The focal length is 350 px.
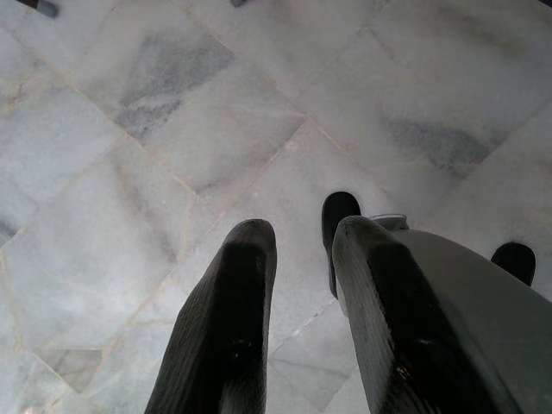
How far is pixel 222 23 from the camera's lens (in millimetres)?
643

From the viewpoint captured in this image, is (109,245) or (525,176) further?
(109,245)

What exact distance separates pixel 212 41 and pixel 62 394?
0.741 metres

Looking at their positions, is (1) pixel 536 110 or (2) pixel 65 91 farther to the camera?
(2) pixel 65 91

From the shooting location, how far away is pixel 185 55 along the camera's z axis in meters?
0.650

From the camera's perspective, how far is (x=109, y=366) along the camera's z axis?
26.63 inches

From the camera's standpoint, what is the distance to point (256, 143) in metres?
0.641

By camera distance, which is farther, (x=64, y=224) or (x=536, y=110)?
(x=64, y=224)

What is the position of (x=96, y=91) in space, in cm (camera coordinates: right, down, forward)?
(-35.0, -22.2, 66.8)

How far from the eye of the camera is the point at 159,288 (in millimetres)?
664

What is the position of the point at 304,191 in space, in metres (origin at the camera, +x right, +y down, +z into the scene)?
(0.048, -0.028, 0.635)

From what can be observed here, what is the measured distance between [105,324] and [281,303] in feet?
1.136

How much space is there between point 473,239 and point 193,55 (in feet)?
1.987

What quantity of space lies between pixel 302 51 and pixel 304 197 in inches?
10.39

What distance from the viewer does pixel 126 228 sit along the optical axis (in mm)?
668

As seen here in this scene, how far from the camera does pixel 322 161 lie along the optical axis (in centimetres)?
63.2

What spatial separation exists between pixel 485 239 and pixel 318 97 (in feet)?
1.267

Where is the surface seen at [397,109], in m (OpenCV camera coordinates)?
(0.211, -0.174, 0.620)

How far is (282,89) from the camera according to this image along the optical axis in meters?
0.636

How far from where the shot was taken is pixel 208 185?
0.650 meters

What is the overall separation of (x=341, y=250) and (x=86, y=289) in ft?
2.350
